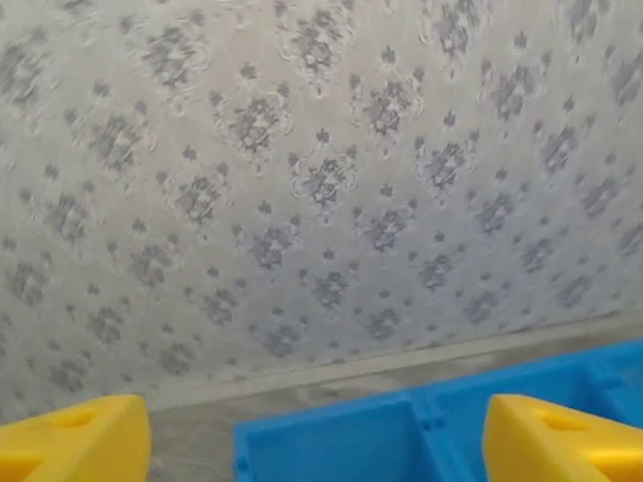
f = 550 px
Operator: How far away does point (417, 113) sit from the point where this was shot in inches? Tell me briefly.
Robot: About 19 inches from the camera.
Operator: I need the actual distance from point (417, 113) to point (120, 467), not the on-screen one. Measure in inches. Tell me briefly.
Robot: Best guess: 17 inches.
Operator: the depth at point (120, 467) in inches? Tell me briefly.
Robot: Depth: 3 inches.
